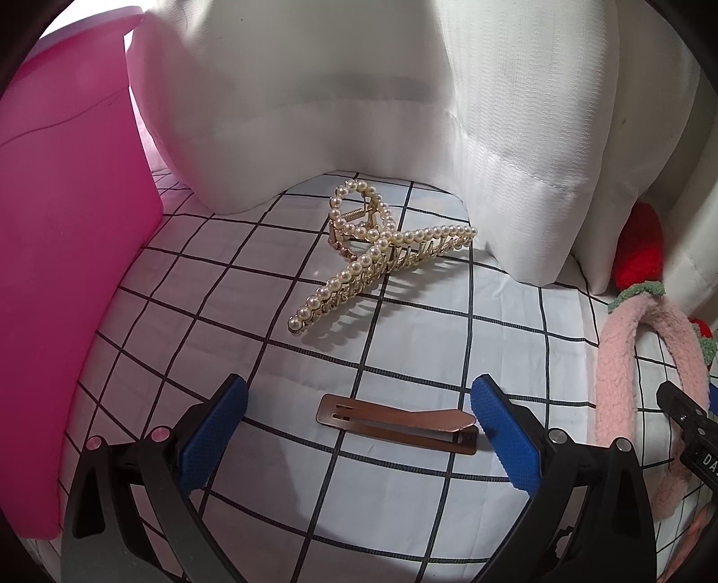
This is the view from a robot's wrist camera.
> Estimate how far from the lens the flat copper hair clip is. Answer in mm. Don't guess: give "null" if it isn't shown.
About 104 millimetres
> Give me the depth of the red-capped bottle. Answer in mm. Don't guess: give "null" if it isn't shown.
null
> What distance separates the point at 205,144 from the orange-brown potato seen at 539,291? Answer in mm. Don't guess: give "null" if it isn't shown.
null
